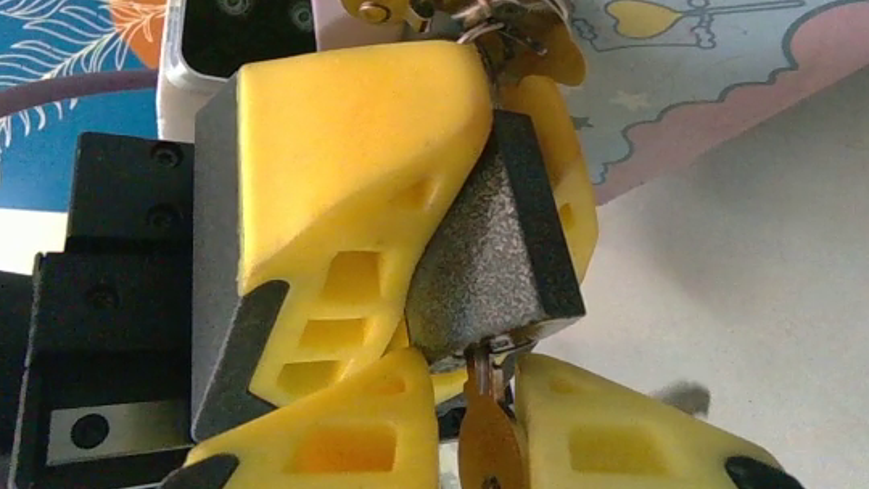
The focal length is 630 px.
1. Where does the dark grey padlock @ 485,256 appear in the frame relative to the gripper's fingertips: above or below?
In the frame, the dark grey padlock @ 485,256 is above the gripper's fingertips.
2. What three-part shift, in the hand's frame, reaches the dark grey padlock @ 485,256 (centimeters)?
Move the gripper 0.0 cm to the right, 2.7 cm up and 0.5 cm back.
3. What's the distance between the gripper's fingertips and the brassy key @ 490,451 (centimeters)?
1.8 cm away.
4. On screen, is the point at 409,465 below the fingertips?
Yes.
